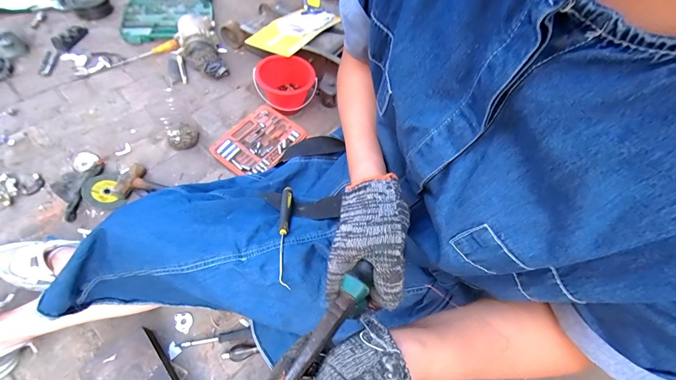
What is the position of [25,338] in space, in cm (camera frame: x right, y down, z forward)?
(-57.1, 27.1, 55.3)

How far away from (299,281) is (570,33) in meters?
0.345

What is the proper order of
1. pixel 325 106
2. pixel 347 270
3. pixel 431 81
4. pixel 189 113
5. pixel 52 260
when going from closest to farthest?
pixel 431 81 → pixel 347 270 → pixel 52 260 → pixel 189 113 → pixel 325 106

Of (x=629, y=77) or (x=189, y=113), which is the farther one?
(x=189, y=113)

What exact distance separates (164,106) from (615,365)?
110.6cm

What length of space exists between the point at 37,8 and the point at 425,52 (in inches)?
56.45

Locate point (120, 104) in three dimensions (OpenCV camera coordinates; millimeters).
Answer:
(-662, -260, 922)

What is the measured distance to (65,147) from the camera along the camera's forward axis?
819 mm

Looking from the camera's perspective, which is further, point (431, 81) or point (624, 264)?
point (431, 81)

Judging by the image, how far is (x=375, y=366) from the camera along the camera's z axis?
0.657ft

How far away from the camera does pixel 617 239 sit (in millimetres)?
164

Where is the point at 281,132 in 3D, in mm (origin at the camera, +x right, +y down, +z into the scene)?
(-180, -183, 958)

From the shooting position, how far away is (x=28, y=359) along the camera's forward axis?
0.597 m

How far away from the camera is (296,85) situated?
3.425ft

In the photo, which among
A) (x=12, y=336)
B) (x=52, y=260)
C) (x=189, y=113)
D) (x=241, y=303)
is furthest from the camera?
(x=189, y=113)

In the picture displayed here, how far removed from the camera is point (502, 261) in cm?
22.3

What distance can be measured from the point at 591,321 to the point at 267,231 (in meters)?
0.350

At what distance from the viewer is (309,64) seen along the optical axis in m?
1.027

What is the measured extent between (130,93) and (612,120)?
3.796ft

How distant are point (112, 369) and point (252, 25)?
3.778 feet

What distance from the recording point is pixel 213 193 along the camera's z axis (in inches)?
18.16

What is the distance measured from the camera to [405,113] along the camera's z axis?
255 mm

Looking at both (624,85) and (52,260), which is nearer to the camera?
(624,85)
